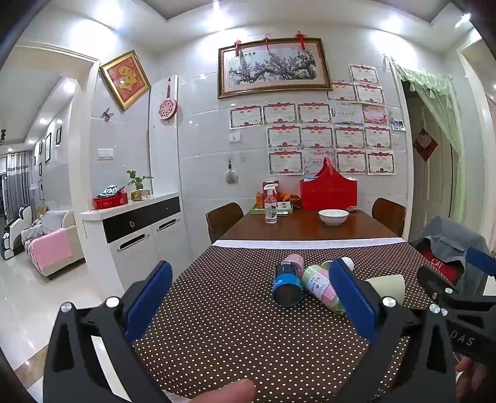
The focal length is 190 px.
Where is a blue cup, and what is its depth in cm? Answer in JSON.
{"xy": [286, 283], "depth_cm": 37.7}
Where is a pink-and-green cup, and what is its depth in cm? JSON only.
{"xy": [322, 286], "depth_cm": 36.2}
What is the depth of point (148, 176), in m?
1.738
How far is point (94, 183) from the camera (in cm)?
107.5
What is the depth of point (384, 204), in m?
1.099
